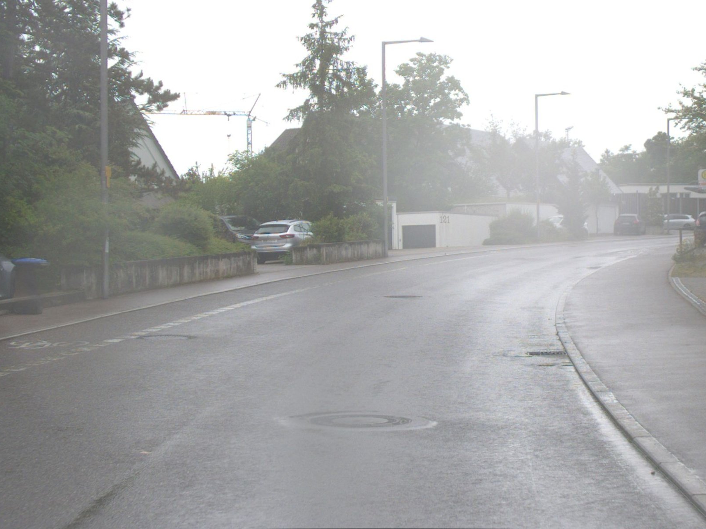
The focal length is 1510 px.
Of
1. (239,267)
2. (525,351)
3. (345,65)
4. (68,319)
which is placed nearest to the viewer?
(525,351)

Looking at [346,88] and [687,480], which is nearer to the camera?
[687,480]

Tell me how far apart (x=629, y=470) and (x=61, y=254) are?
20.6m

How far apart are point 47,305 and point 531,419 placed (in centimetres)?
1403

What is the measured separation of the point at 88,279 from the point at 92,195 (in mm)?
1663

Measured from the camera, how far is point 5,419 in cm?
1229

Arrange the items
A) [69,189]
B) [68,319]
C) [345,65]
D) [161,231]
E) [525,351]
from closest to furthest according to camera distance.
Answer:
1. [525,351]
2. [68,319]
3. [69,189]
4. [161,231]
5. [345,65]

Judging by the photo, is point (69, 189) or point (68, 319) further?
point (69, 189)

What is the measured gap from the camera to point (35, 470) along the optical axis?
387 inches

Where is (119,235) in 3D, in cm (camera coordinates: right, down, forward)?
(-463, -58, 3013)

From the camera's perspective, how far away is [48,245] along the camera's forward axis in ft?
95.7

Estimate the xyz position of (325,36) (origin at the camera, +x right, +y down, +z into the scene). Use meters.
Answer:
(-1.08, -8.89, 59.24)

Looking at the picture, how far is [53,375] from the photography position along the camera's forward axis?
16239 mm

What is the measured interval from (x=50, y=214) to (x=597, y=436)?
18.9 m

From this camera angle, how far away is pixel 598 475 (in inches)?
395

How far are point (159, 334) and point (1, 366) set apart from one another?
5690 mm

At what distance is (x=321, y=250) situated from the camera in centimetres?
4987

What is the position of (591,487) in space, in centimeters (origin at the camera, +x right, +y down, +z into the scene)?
(148, 138, 941)

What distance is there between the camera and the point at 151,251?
111ft

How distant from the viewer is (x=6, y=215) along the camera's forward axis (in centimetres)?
3002

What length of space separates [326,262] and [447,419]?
37.1 meters

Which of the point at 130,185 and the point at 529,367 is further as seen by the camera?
the point at 130,185

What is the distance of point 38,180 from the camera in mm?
31804
